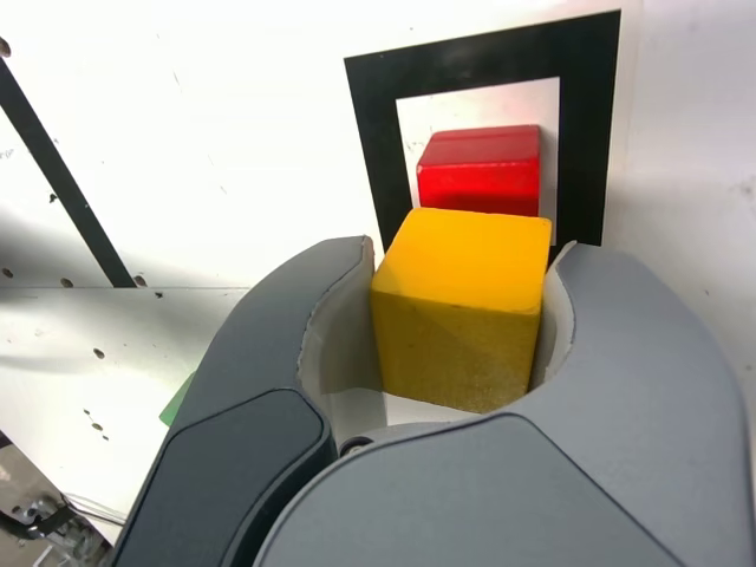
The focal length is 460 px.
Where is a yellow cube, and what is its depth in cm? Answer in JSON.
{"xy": [450, 331], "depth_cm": 10.6}
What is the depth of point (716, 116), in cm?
16.0
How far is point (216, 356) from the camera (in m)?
0.084
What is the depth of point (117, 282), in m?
0.296
